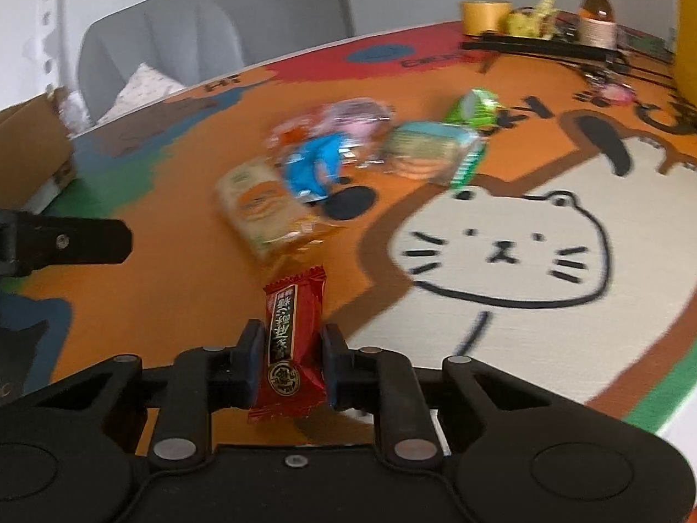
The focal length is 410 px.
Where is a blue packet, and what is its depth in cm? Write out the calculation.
Pixel: (318, 164)
Opposite edges: (310, 140), (323, 199)
Apparent span = √((323 - 310)² + (199 - 140)²) = 60 px
True span ≈ 3.7 cm
Distance from the camera = focal length · true span / apparent span = 410 · 3.7 / 60 = 25.3 cm
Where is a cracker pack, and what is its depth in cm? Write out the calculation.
Pixel: (265, 208)
Opposite edges: (240, 236), (288, 192)
Apparent span = √((288 - 240)² + (236 - 192)²) = 65 px
True span ≈ 3.4 cm
Distance from the camera = focal length · true span / apparent span = 410 · 3.4 / 65 = 21.4 cm
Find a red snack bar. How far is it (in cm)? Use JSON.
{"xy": [293, 340], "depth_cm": 12.2}
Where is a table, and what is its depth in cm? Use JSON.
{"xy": [186, 310], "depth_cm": 20.8}
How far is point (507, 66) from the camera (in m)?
0.39
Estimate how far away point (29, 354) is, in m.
0.20
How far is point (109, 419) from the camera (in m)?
0.06
